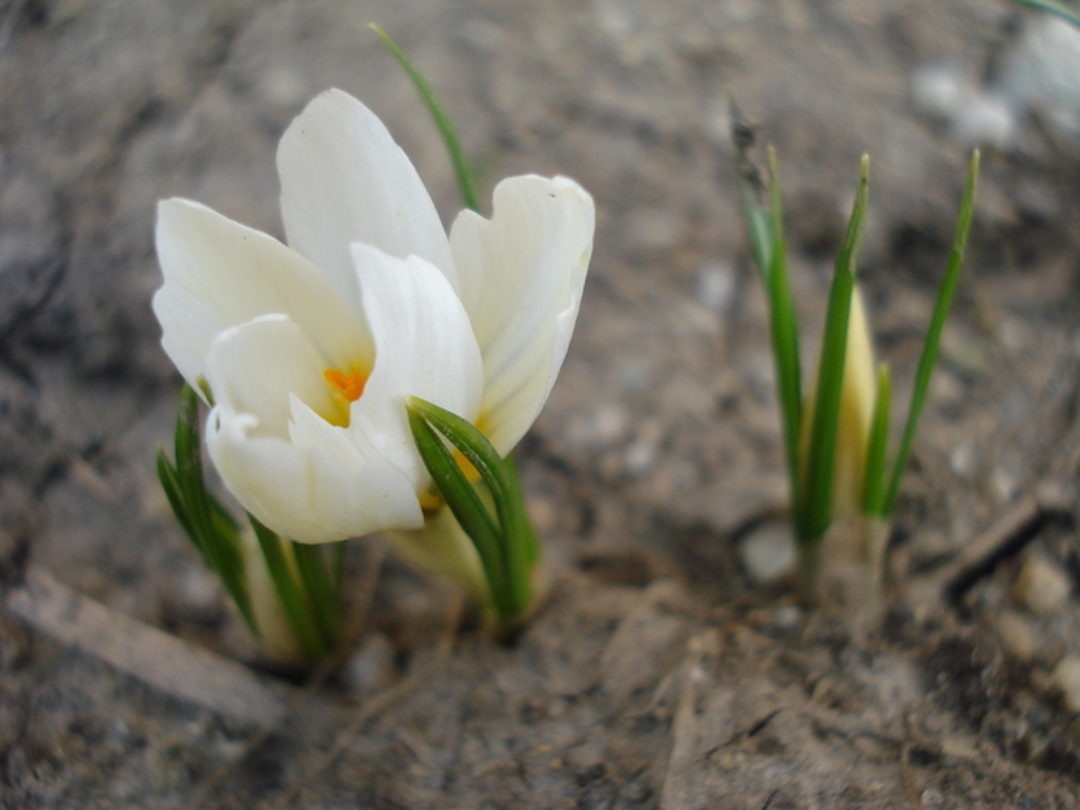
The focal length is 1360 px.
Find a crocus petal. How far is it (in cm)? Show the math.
Pixel: (522, 293)
Edge pixels: (503, 454), (534, 176)
Apparent span = √((534 − 503)² + (454 − 176)²) = 280 px
Real span ≈ 3.1 cm
Depth = focal length × real span ÷ apparent span = 1360 × 3.1 ÷ 280 = 15.1 cm
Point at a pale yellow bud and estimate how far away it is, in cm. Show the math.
Pixel: (849, 417)
Edge pixels: (837, 519), (858, 287)
Apparent span = √((858 − 837)² + (519 − 287)²) = 233 px
Real span ≈ 3.1 cm
Depth = focal length × real span ÷ apparent span = 1360 × 3.1 ÷ 233 = 18.1 cm
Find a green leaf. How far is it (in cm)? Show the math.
Pixel: (772, 281)
Edge pixels: (732, 99), (796, 513)
Apparent span = √((796 − 732)² + (513 − 99)²) = 419 px
Real span ≈ 5.3 cm
Depth = focal length × real span ÷ apparent span = 1360 × 5.3 ÷ 419 = 17.2 cm
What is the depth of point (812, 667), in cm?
17.9
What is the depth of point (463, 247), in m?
0.155
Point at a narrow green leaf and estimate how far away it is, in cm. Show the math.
Pixel: (830, 378)
Edge pixels: (809, 542), (864, 156)
Apparent span = √((864 − 809)² + (542 − 156)²) = 390 px
Real span ≈ 4.9 cm
Depth = focal length × real span ÷ apparent span = 1360 × 4.9 ÷ 390 = 17.1 cm
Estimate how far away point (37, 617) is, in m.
0.189
